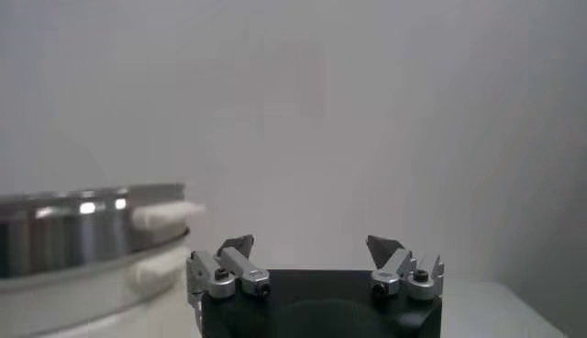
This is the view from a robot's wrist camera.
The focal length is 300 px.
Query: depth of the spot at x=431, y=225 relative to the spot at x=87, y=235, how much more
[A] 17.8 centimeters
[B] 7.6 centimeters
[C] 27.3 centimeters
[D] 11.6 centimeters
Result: C
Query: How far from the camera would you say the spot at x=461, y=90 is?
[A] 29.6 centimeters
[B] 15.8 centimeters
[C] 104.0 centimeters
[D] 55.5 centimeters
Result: D
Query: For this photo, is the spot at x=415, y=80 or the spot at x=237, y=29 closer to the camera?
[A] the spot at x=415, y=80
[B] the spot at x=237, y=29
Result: A
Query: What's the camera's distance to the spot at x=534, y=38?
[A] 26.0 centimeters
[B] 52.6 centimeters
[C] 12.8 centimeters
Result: B
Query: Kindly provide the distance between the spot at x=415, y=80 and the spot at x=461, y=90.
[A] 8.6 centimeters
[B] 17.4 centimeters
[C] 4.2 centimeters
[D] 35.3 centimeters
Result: A
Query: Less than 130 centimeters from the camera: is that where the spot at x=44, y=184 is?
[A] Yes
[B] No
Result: A
